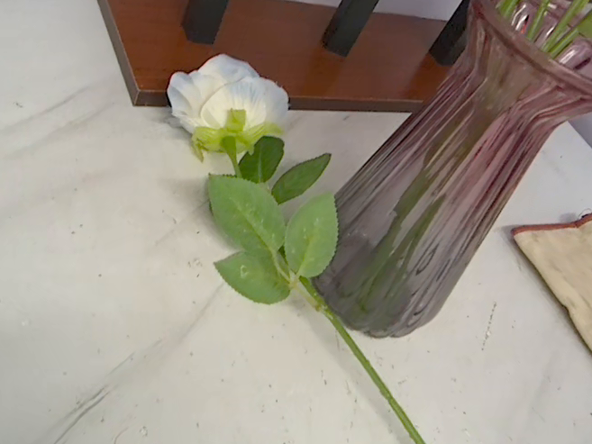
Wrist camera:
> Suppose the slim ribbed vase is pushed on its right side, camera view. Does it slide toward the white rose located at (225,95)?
Yes
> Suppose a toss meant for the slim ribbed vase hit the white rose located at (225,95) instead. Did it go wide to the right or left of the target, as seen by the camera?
Left
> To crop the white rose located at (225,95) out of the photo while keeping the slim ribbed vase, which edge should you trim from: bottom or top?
Top
